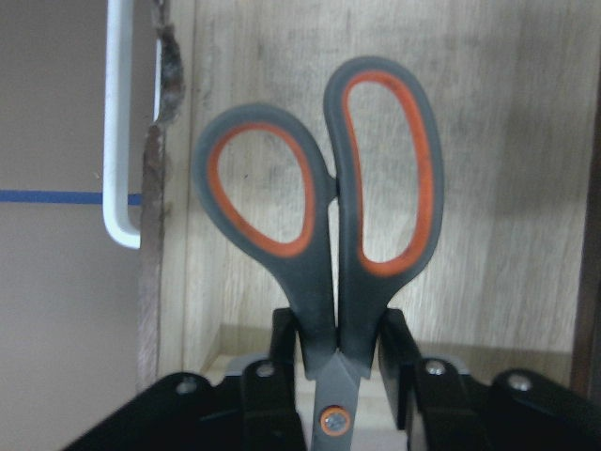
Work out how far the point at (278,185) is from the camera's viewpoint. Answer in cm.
25.2 cm
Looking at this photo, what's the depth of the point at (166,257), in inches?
7.9 in
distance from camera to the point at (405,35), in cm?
23.9 cm
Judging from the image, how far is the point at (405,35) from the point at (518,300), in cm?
16.3 cm
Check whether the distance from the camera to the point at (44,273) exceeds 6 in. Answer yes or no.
yes
